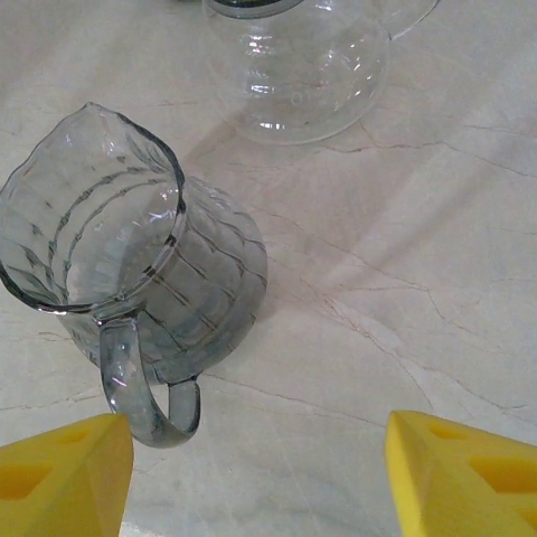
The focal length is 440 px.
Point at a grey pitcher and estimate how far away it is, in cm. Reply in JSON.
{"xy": [111, 181], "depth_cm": 21.0}
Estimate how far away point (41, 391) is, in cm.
24.0
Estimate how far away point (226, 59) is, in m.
0.291
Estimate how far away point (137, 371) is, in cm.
14.9
